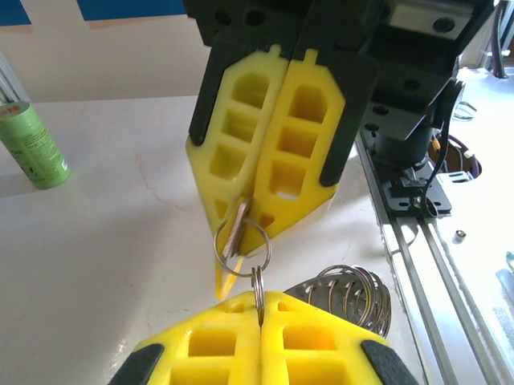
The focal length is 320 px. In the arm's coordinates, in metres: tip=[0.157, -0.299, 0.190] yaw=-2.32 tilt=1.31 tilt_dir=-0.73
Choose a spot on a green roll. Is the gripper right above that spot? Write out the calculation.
Green roll: pixel (26, 138)
Going straight down, the gripper lands: below the image
Offset right in the image ≈ -0.293 m
Offset up in the image ≈ 0.284 m
Image right, in the arm's axes = (cos(yaw), sin(yaw)) = (cos(-2.32), sin(-2.32)) = (-0.681, -0.732)
Image up, in the arm's axes = (-sin(yaw), cos(yaw)) = (0.732, -0.681)
Move = offset right × image right + offset up × image up = -0.293 × (-0.681, -0.732) + 0.284 × (0.732, -0.681) = (0.407, 0.021) m
New position = tip + move = (0.157, -0.299) + (0.407, 0.021) = (0.564, -0.278) m
Length of the move = √(0.407² + 0.021²) = 0.408 m
Lined up (within 0.02 m)? 0.408 ≥ 0.02, so no
